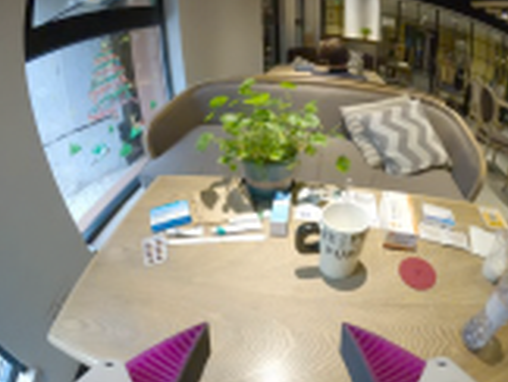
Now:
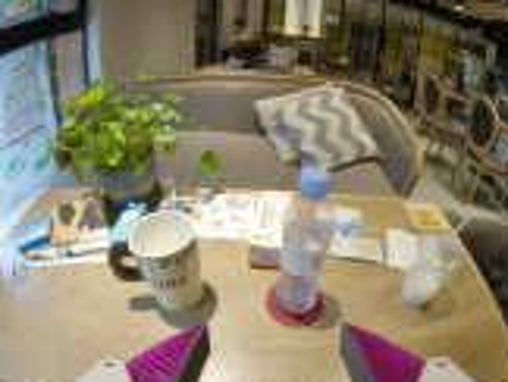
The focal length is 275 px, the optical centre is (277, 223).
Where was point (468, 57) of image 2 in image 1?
out of view
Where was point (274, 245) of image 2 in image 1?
[407, 232]
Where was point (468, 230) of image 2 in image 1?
out of view
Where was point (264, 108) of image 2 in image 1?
[351, 114]
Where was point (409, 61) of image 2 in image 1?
[462, 65]
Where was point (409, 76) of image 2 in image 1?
[462, 81]
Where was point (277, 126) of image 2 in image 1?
[362, 132]
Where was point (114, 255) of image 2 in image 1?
[302, 232]
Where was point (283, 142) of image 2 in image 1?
[369, 147]
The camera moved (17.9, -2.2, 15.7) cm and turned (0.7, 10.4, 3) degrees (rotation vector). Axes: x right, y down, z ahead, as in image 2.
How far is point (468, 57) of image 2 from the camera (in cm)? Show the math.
Match in image 1: out of view, so can't triangulate
Estimated depth ≈ 407.8 cm
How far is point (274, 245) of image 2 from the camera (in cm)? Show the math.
Match in image 1: (407, 232)
Lens distortion: too large to triangulate
Estimated depth ≈ 43.5 cm
